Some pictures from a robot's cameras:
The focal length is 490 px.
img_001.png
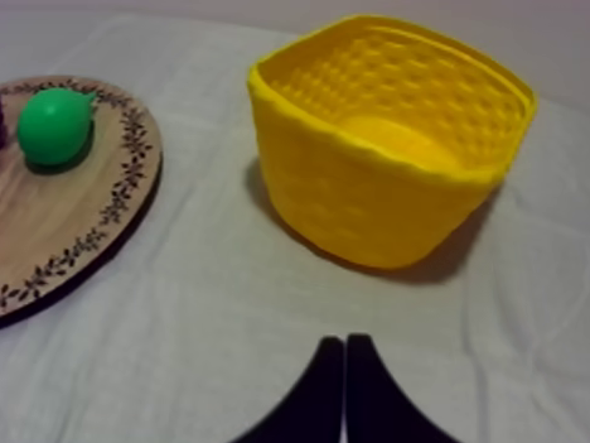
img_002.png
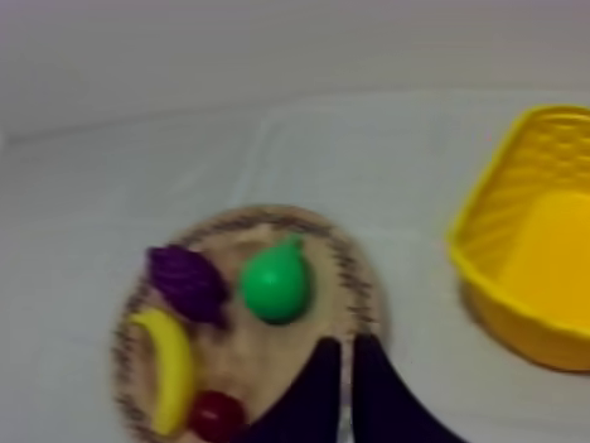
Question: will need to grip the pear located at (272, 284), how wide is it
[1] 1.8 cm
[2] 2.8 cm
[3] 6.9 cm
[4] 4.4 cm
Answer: 3

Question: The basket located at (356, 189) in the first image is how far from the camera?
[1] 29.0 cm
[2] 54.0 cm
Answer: 1

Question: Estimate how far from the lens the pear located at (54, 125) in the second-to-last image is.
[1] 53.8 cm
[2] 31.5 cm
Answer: 2

